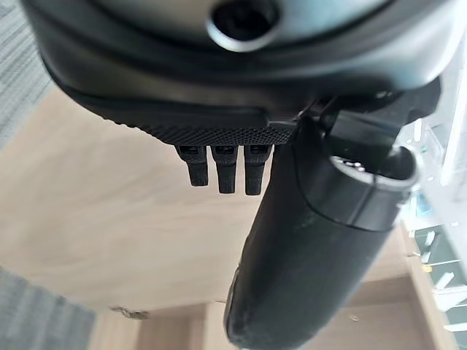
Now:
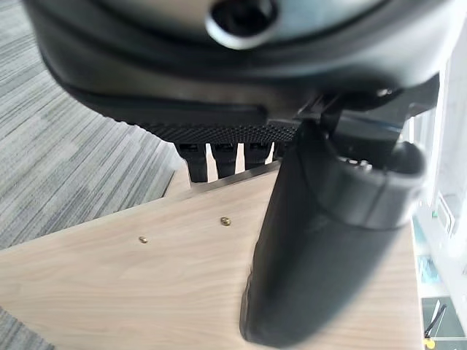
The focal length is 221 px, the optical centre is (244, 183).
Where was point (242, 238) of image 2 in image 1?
hidden
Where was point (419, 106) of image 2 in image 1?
on the gripper
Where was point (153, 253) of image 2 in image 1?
hidden
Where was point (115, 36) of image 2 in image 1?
on the gripper
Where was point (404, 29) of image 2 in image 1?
on the gripper
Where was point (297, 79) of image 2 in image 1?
on the gripper
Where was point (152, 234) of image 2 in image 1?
hidden
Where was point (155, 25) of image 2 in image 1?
on the gripper
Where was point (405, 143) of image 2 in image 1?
on the gripper
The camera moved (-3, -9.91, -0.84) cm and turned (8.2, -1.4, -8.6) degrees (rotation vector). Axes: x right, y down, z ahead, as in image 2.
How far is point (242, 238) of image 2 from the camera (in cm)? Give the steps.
In image 1: hidden, so can't triangulate
Estimated depth ≈ 12.7 cm
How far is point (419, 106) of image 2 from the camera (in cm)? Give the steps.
In image 1: it moves with the camera, so can't triangulate
Estimated depth ≈ 5.5 cm
